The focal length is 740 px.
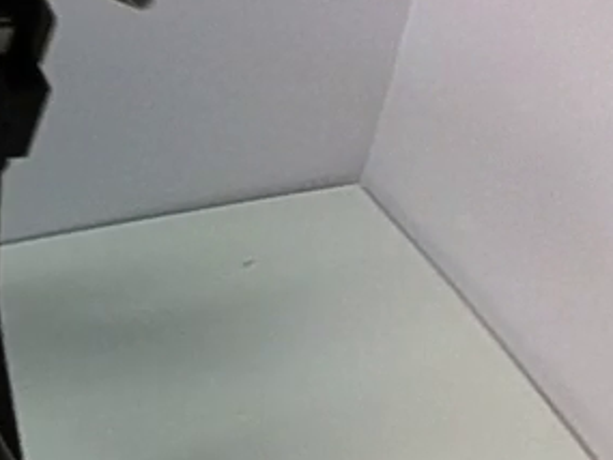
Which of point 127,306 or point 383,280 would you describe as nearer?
point 127,306

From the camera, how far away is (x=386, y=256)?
787 mm

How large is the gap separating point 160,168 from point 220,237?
0.093 meters

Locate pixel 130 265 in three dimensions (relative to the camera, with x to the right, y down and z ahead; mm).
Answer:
(-166, 33, 685)

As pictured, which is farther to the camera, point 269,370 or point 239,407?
point 269,370

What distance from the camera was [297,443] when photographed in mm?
571

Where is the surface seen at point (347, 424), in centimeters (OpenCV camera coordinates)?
(3.7, 15.9, 59.8)

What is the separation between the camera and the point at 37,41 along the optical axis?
0.160 m

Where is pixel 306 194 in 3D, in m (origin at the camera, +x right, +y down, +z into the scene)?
(0.000, -0.040, 0.843)

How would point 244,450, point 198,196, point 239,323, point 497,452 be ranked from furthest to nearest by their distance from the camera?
1. point 198,196
2. point 239,323
3. point 497,452
4. point 244,450

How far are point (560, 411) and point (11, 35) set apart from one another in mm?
657

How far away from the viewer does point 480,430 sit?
0.626 meters

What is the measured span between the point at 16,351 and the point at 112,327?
8.8cm

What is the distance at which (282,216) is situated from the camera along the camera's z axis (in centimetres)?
80.1

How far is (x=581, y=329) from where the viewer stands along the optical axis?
0.656 m

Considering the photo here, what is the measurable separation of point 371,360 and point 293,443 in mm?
126

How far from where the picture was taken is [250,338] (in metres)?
0.649

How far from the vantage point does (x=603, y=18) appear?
57.7 cm

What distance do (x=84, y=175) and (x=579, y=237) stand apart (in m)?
0.460

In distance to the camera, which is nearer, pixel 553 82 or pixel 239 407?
pixel 239 407

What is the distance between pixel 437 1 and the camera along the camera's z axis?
2.391 ft

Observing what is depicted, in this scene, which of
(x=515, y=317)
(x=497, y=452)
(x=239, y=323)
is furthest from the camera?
(x=515, y=317)

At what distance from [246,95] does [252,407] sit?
307mm
